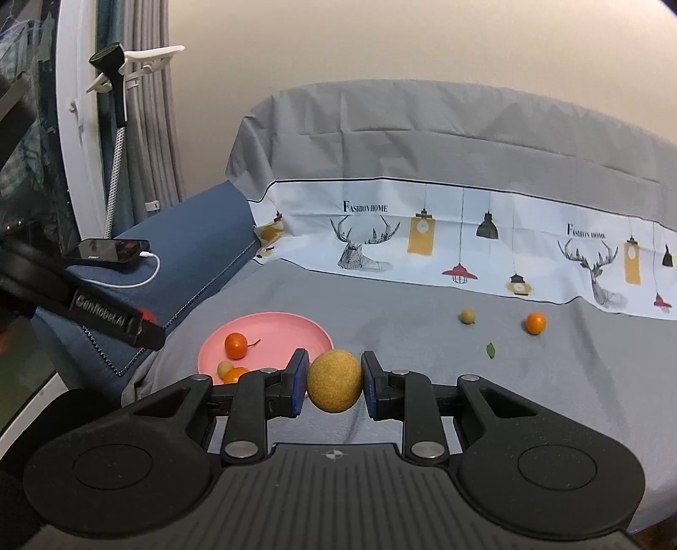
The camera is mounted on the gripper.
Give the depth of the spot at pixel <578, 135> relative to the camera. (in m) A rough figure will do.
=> 0.59m
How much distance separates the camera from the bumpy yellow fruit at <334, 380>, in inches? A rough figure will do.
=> 5in
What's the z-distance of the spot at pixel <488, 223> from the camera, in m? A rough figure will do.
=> 0.72m
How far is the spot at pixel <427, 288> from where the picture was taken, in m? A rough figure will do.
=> 0.63m
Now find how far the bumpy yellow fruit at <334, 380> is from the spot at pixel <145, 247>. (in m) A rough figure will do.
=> 0.45m
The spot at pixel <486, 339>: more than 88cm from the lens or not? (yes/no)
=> no
